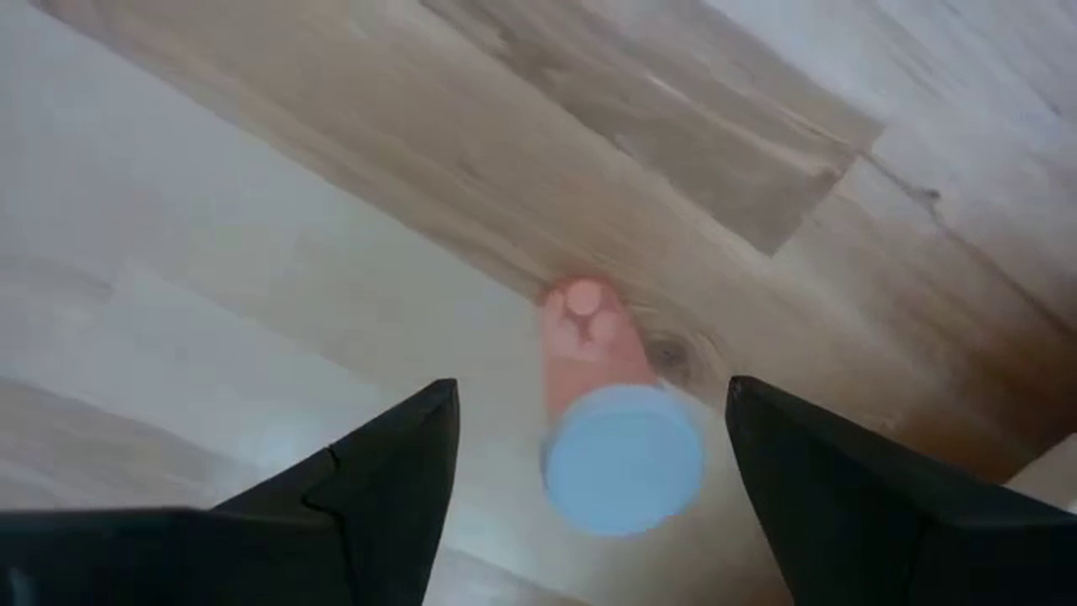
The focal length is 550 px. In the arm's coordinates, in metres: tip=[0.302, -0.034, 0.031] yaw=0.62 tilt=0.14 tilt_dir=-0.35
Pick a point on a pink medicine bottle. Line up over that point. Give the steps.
Pink medicine bottle: at (610, 419)
Going straight down, the gripper lands at: (594, 403)
Error right in the picture ≈ -0.002 m
Error up in the picture ≈ 0.014 m, ignoring height (the point only appears below the landing spot because of the viewpoint)
Picture right, in the arm's axes = (cos(yaw), sin(yaw)) = (cos(0.62), sin(0.62)) = (0.814, 0.581)
Picture up, in the arm's axes = (-sin(yaw), cos(yaw)) = (-0.581, 0.814)
Move = error right · picture right + error up · picture up = -0.002 · (0.814, 0.581) + 0.014 · (-0.581, 0.814) = (-0.010, 0.010) m
Target = tip + move = (0.302, -0.034) + (-0.010, 0.010) = (0.292, -0.024) m
Distance to move = √((-0.010)² + 0.010²) = 0.014 m
Lined up to begin with (within 0.02 m)? 0.014 < 0.02, so yes
